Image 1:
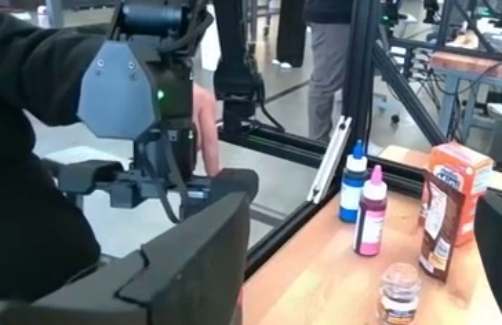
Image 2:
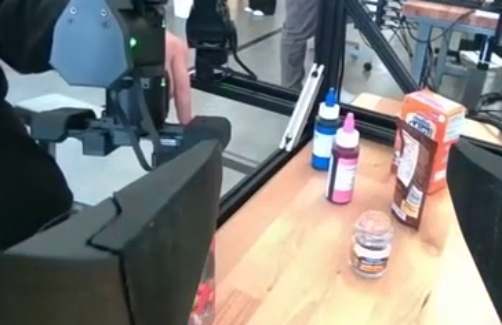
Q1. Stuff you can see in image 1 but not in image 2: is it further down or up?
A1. up

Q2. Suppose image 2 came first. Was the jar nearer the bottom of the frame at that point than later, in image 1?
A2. no

